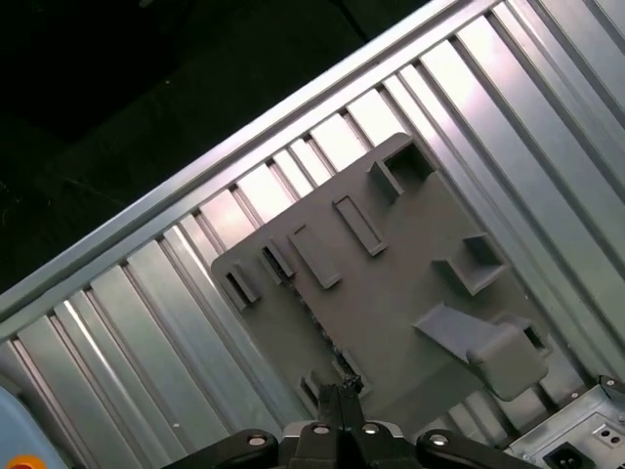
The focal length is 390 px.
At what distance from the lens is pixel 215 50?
1123 millimetres

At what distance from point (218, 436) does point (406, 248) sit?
8.97 inches

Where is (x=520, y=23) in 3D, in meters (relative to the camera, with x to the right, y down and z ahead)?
(0.188, -0.194, 0.344)

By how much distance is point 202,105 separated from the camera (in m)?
1.11

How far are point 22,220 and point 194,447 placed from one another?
109.1cm

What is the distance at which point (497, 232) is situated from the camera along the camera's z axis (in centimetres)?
33.5

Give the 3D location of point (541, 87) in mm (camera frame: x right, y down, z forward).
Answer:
(205, -135, 340)

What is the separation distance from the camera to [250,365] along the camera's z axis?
1.096ft

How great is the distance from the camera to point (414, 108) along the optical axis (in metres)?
0.34

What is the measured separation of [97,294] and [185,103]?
906 mm

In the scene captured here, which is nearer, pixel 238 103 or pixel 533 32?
pixel 533 32

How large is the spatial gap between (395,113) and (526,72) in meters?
0.12

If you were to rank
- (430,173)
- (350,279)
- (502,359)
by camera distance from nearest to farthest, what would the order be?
(502,359), (430,173), (350,279)

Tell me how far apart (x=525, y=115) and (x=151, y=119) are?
103.8cm

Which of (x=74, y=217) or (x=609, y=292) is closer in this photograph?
(x=609, y=292)

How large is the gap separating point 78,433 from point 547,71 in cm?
52.1

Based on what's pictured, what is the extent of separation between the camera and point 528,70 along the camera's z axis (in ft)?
1.12

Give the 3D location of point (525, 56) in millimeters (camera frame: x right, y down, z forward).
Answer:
(192, -164, 342)

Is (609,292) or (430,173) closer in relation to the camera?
(430,173)

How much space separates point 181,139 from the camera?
3.607 ft

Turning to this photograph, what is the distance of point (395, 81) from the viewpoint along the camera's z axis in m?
0.34

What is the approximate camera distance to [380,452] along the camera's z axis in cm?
9.9

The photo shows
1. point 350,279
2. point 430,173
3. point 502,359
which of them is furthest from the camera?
point 350,279
